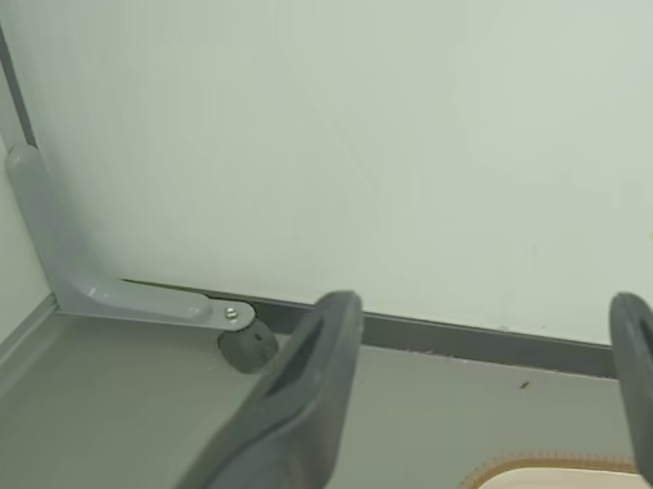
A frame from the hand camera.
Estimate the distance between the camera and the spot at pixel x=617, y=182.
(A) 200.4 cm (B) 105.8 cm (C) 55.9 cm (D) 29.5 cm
(C) 55.9 cm

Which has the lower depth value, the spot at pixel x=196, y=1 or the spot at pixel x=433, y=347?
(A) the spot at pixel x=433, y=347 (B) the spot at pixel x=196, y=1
(B) the spot at pixel x=196, y=1

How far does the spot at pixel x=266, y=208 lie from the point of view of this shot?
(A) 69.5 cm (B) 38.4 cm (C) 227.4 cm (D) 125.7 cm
(A) 69.5 cm

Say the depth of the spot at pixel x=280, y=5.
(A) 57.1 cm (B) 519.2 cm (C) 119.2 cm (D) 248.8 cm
(A) 57.1 cm

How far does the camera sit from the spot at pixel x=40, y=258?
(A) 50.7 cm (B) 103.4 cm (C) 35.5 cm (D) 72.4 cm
(D) 72.4 cm

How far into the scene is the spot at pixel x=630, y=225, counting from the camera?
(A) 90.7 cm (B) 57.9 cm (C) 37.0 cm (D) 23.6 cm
(B) 57.9 cm

